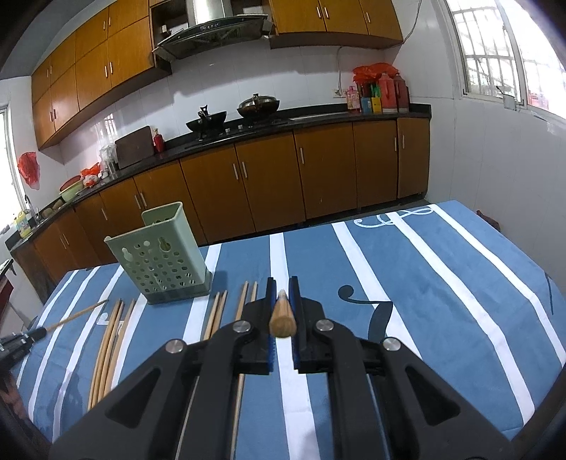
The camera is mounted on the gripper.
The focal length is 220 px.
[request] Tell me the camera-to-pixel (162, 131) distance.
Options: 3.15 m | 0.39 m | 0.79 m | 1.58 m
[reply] 1.58 m
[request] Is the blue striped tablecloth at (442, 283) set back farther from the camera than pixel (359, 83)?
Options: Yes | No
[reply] No
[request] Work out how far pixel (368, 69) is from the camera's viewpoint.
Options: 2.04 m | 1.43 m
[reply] 1.43 m
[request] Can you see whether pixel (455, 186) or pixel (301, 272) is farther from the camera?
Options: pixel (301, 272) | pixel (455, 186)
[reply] pixel (455, 186)
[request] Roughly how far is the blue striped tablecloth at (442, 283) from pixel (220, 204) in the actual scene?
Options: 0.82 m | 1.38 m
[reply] 1.38 m
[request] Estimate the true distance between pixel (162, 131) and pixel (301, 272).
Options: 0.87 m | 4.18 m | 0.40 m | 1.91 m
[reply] 1.91 m
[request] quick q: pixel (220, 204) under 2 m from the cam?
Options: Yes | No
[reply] Yes
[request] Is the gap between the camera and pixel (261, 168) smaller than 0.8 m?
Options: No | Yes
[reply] No
